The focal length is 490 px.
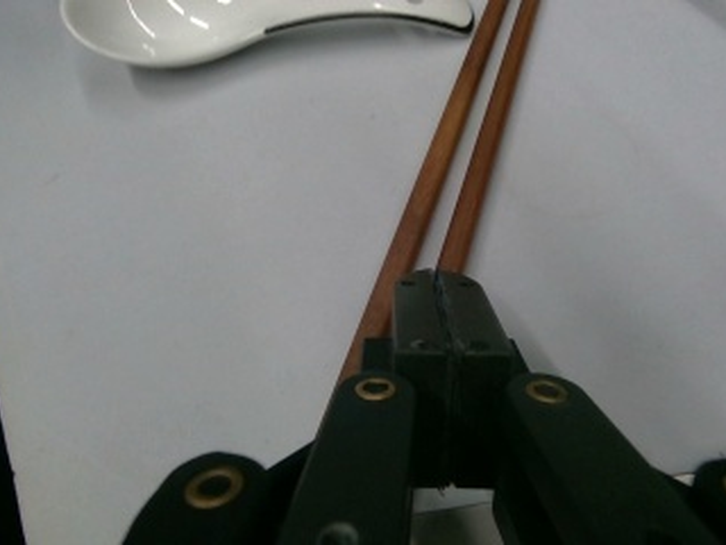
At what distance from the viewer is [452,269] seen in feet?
0.419

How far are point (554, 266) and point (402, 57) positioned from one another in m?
0.088

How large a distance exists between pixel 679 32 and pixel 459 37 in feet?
0.225

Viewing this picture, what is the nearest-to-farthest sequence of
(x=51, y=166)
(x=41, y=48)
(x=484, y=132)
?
(x=484, y=132) < (x=51, y=166) < (x=41, y=48)

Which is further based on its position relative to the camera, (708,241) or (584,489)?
(708,241)

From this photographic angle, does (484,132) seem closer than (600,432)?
No

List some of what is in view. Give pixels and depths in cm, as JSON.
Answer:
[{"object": "chopsticks", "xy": [443, 146], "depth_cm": 14.0}]

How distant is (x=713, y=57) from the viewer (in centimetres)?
14.4

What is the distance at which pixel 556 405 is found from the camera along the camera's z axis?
65mm

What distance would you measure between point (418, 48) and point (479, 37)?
0.020m

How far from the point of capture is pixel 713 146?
0.434 ft

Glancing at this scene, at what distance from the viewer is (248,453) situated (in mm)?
118

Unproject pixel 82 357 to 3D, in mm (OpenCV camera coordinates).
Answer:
(-76, 23, 136)

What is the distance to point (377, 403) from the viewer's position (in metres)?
0.065

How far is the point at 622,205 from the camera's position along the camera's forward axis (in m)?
0.129

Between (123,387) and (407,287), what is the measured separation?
8.4 cm

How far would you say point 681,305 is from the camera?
116 mm

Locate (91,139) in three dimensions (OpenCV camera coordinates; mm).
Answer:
(-92, -45, 171)
